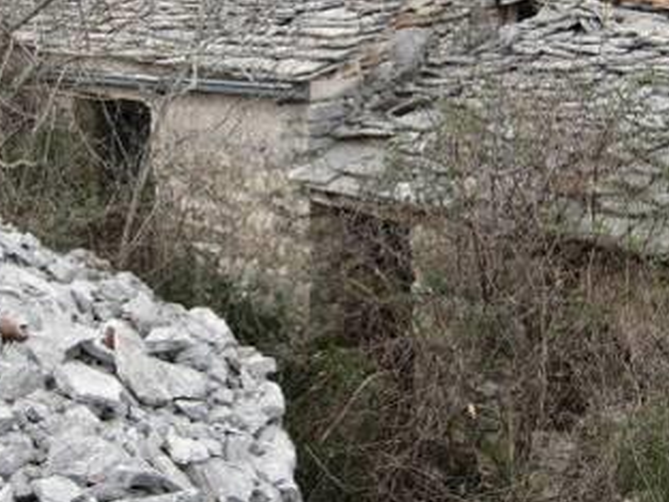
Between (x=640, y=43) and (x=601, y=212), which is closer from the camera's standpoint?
(x=601, y=212)

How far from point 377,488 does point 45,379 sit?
2304 millimetres

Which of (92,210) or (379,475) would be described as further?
(92,210)

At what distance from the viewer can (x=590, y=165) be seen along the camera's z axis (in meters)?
5.66

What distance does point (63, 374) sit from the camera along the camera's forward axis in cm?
344

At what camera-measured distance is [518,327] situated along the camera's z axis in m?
5.17

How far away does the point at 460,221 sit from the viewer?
5.52 metres

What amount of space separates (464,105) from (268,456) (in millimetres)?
2949

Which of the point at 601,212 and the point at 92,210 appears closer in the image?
the point at 601,212

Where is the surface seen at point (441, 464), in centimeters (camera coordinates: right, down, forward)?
(56, 113, 542)

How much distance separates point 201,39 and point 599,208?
3418mm

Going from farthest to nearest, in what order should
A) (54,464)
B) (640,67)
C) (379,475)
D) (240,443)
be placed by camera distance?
(640,67) → (379,475) → (240,443) → (54,464)

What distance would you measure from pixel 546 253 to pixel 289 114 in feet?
7.82

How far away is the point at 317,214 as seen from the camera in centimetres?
720

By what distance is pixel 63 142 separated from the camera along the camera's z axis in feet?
25.3

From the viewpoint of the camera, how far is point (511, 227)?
17.9ft

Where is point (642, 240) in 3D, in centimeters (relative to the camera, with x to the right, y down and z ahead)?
(164, -7, 546)

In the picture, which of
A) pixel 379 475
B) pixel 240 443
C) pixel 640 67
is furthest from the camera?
pixel 640 67

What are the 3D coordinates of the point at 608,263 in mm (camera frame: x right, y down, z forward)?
(1509, 63, 5648)

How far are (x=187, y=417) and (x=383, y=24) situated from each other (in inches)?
172

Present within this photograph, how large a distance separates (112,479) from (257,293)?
392 centimetres

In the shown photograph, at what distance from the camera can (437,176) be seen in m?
5.90

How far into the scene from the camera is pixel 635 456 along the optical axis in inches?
172
